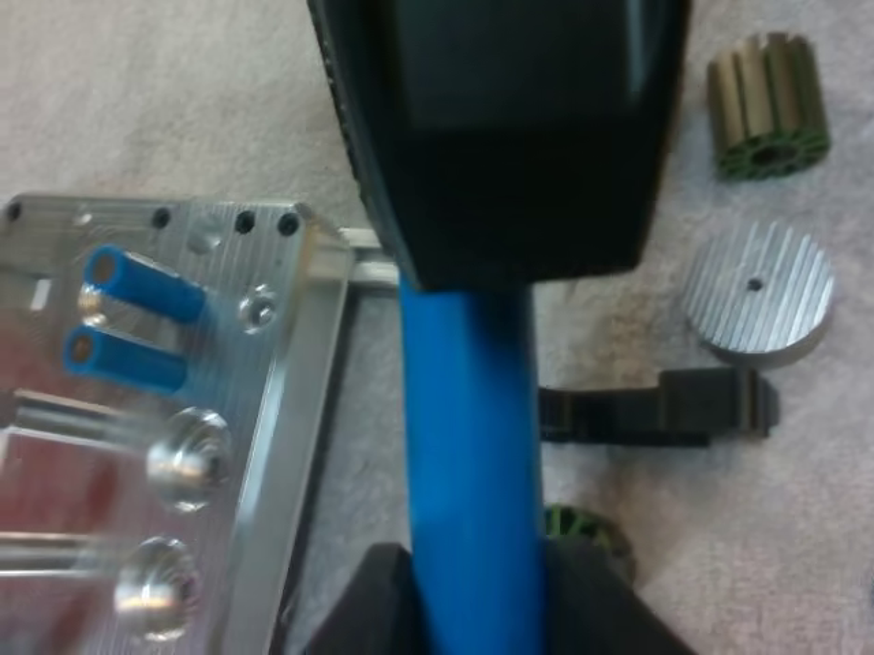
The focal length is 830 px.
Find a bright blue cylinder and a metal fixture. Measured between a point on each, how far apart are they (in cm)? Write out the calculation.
Bright blue cylinder: pixel (96, 354), depth: about 29.4 cm
Metal fixture: pixel (759, 285), depth: about 28.9 cm
Gap across the image: about 23.3 cm
Depth gap = 29.4 - 28.9 = 0.5 cm
Total distance = sqrt(gap across the image^2 + depth gap^2) = sqrt(23.3^2 + 0.5^2) = 23.3 cm
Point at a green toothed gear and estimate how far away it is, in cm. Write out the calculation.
Location: (769, 123)
Edge pixels: (756, 35), (776, 176)
Size in pixels = sqrt((776 - 756)^2 + (176 - 35)^2) = 142 px
Physical size: about 5.1 cm
Distance from the camera = focal length * physical size / size in pixels = 830 * 5.1 / 142 = 29.8 cm
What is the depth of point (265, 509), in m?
0.319
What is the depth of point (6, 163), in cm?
49.0
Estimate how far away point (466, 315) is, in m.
0.079
